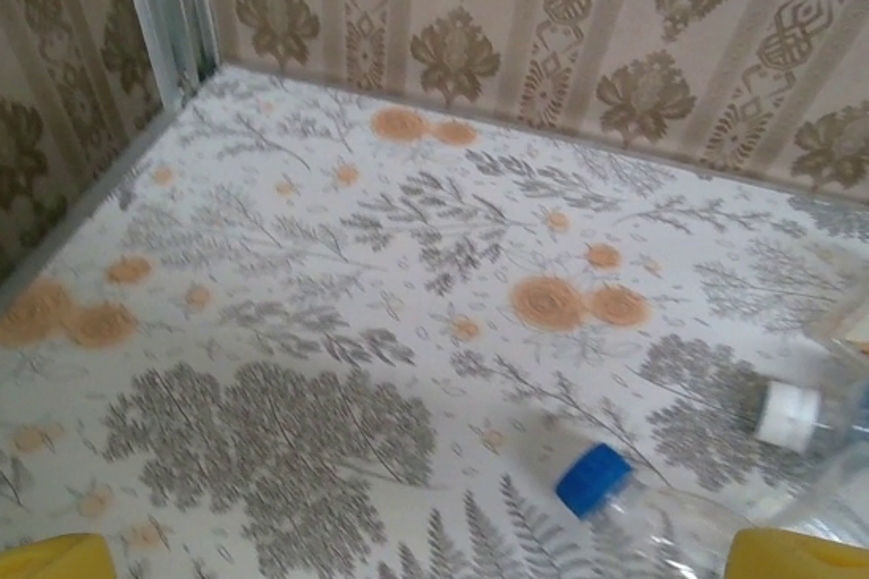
Which way should the blue-capped bottle near (592, 481) slide to get farther from the centre of the photo, right or left? Answer: right
If a conveyor moved the blue-capped bottle near (592, 481) sideways until it reached the gripper, would it carry the blue-capped bottle near (592, 481) right or left in the camera image? Answer: left
In the camera's view, would moving the gripper a little to the left bring it sideways nearer to the white-capped bottle near (790, 413)? Answer: no
Because of the white-capped bottle near (790, 413), which side of the frame is the risky lane, right or left? Answer: right
